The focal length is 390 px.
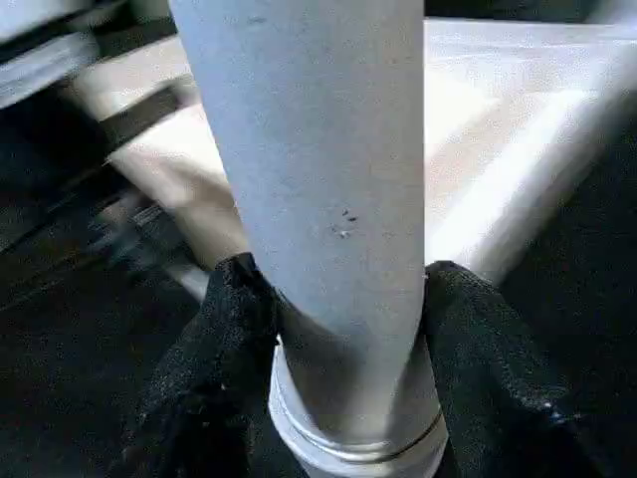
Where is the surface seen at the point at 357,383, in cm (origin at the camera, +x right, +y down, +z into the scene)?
(0.9, 3.4, 9.3)

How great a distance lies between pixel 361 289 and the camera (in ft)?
0.255

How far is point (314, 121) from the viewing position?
0.060m

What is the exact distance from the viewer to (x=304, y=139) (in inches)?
2.43

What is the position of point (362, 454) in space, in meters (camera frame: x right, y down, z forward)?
(0.012, 0.059, 0.107)

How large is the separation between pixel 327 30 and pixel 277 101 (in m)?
0.012

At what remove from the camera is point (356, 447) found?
106 millimetres

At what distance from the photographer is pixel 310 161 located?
2.51 inches

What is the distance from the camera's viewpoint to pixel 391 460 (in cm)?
10.9

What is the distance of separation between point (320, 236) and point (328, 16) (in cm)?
3.5

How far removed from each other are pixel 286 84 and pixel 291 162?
1.2 cm

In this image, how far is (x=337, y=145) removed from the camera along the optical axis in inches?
2.46

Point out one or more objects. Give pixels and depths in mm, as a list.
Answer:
- white tubular leg (318, 169): 64 mm

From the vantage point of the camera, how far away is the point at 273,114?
6.0 centimetres
